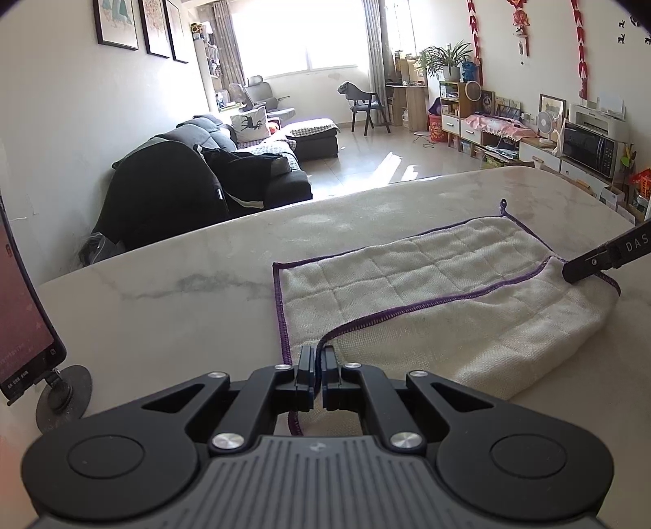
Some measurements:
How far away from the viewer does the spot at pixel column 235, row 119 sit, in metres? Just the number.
2.818

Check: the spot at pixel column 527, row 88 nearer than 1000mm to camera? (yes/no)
no

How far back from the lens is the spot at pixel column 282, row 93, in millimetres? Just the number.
4073

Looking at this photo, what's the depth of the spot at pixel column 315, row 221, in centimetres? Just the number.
36.9

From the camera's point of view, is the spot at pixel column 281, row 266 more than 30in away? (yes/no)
no

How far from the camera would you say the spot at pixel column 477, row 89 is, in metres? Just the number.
2.407

